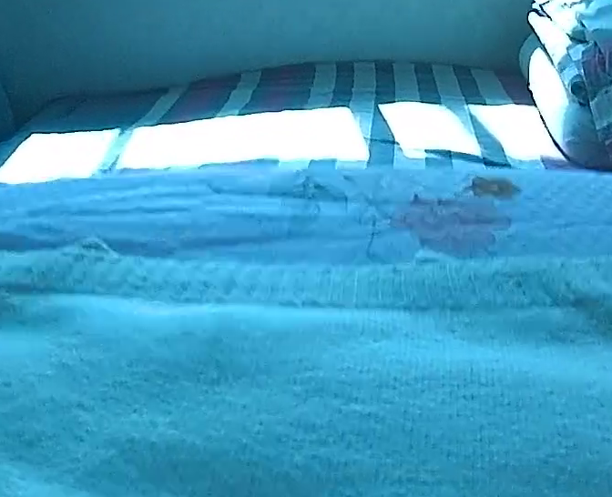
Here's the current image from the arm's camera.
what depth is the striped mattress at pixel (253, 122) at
143.7 cm
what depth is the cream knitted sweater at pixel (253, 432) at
19.3 cm
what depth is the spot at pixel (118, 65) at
185.5 cm
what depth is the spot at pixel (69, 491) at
17.3 cm
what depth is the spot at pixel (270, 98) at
160.6 cm
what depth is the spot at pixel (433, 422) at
19.4 cm
